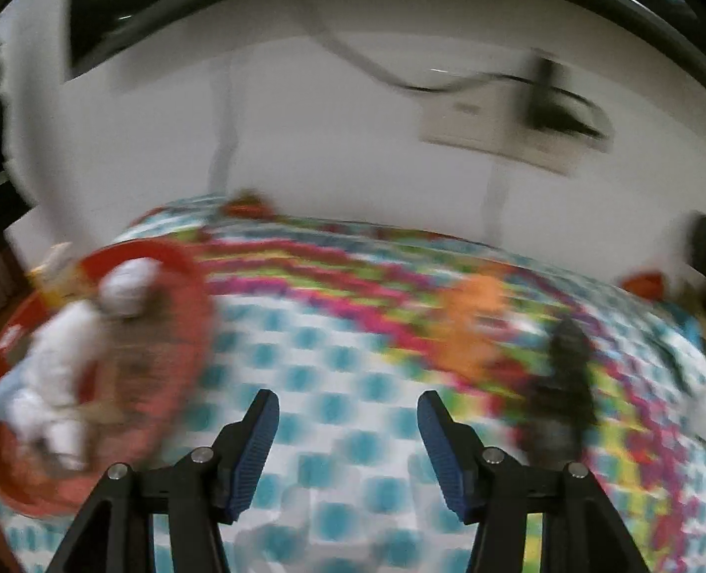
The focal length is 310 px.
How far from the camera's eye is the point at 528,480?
0.197 feet

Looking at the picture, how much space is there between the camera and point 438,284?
0.290m

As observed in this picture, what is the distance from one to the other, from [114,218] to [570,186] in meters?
0.844

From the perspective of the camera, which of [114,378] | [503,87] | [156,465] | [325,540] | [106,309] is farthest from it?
[106,309]

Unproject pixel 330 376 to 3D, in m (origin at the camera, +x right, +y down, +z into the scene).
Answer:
(-0.016, 0.064, 0.210)

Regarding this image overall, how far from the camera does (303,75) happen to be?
28.4 cm

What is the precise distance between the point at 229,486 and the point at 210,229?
0.369 metres

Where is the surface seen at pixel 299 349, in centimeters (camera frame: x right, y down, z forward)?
(-4.1, 4.8, 22.8)

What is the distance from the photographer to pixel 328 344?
0.233 metres

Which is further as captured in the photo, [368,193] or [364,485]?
[368,193]

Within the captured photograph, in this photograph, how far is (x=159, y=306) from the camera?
0.866ft

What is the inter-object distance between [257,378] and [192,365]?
0.173 ft

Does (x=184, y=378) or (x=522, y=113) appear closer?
(x=184, y=378)

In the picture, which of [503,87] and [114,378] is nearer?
[114,378]

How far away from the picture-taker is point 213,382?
20.1 cm

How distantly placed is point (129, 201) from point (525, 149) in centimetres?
68.1

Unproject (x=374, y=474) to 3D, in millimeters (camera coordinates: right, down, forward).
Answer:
(13, 110, 154)

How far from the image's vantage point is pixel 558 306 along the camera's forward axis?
0.268 m

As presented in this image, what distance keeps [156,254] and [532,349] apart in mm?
405

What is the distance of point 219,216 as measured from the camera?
0.392m

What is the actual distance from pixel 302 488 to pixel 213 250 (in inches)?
11.13

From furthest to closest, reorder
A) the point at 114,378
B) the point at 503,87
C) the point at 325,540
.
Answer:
the point at 503,87 → the point at 114,378 → the point at 325,540

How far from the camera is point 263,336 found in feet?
0.776
